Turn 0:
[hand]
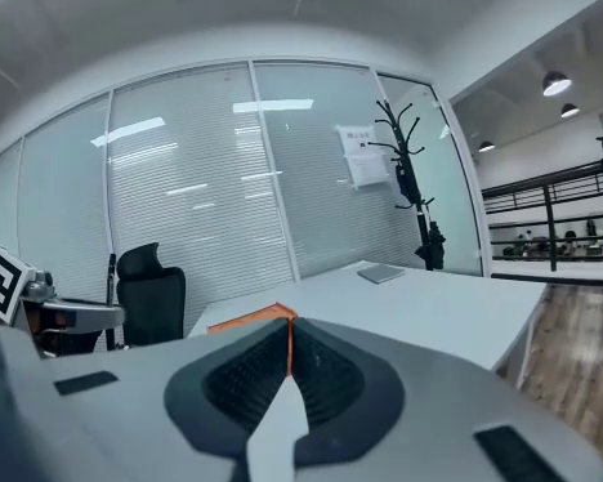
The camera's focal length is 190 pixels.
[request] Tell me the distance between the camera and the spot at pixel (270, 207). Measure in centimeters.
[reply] 117.2
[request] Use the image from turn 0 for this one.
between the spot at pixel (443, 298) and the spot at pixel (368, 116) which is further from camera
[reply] spot at pixel (368, 116)
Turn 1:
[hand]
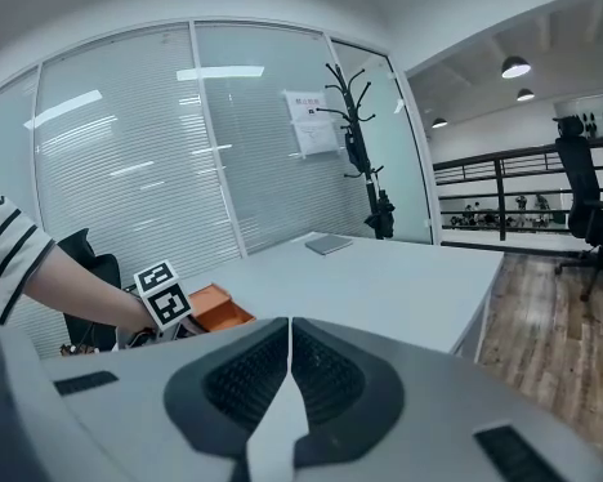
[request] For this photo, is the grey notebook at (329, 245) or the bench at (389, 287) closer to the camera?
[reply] bench
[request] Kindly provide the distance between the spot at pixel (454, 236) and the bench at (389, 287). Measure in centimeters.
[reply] 238.9
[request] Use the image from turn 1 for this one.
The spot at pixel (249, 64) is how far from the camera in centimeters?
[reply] 97.4
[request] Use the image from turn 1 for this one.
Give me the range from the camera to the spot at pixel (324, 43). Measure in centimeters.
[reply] 119.6
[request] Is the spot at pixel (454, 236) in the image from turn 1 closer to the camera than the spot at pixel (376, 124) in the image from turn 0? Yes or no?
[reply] No.
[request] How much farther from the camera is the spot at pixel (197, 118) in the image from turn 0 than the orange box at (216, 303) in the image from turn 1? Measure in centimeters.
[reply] 59.8
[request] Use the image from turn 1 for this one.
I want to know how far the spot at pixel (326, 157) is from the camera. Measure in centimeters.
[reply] 130.5
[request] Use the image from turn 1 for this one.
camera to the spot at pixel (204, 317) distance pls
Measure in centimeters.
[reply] 42.1
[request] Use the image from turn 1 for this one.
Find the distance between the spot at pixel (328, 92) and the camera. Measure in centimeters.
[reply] 125.6
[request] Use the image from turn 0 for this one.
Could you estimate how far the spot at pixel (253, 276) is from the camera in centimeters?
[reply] 114.7
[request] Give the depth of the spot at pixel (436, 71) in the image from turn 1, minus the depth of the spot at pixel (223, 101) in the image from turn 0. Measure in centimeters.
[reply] 127.0
